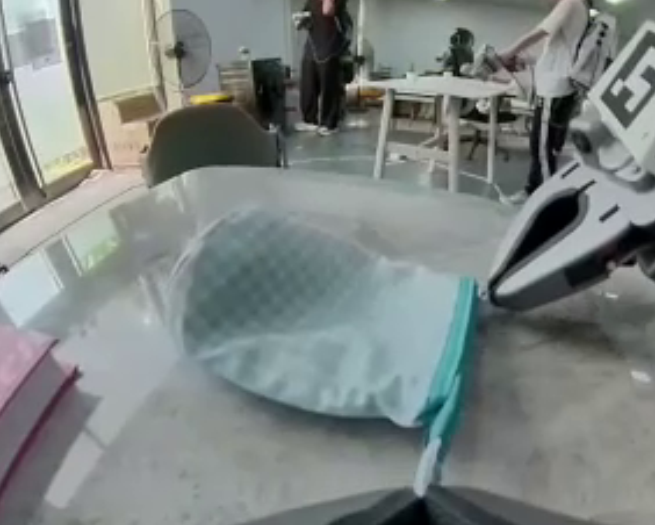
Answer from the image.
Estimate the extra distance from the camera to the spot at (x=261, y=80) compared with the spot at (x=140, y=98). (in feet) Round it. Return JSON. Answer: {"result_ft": 2}
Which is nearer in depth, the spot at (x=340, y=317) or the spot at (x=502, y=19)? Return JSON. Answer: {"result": "spot at (x=340, y=317)"}
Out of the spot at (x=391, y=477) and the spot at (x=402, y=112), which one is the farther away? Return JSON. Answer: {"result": "spot at (x=402, y=112)"}
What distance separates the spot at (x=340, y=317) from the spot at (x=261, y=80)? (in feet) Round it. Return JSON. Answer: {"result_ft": 14}
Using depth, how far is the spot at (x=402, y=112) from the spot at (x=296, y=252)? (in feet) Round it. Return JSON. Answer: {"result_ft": 15}
